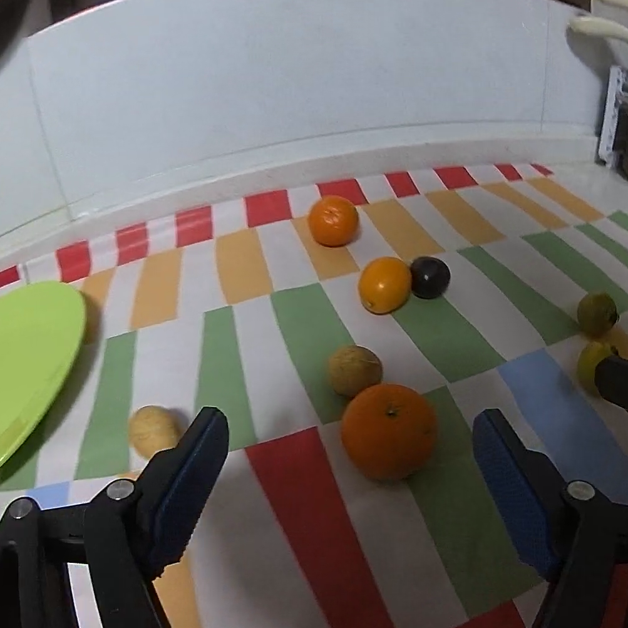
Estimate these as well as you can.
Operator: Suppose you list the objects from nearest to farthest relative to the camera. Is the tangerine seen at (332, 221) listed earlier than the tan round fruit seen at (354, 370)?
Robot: No
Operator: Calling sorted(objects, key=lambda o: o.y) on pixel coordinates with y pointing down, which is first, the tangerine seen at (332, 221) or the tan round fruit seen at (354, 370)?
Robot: The tangerine
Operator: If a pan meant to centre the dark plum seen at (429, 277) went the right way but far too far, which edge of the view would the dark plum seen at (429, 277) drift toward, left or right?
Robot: Left
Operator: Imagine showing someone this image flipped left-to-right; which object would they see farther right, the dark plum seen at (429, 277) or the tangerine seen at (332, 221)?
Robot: The tangerine
